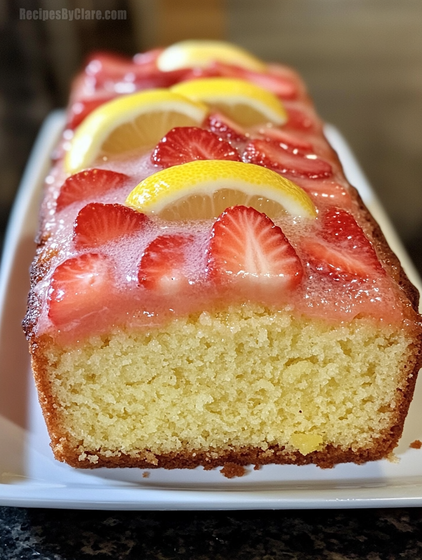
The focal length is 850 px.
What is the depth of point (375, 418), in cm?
26.5
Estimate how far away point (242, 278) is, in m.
0.247
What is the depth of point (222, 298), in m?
0.248
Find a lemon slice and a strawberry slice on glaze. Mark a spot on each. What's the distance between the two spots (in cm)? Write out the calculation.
Lemon slice: at (218, 191), depth ≈ 26.8 cm
Strawberry slice on glaze: at (251, 251), depth ≈ 25.2 cm
Gap in the image plane ≈ 2.2 cm
Depth gap = 26.8 - 25.2 = 1.6 cm
Total distance = sqrt(gap in the image plane^2 + depth gap^2) = sqrt(2.2^2 + 1.6^2) = 2.7 cm
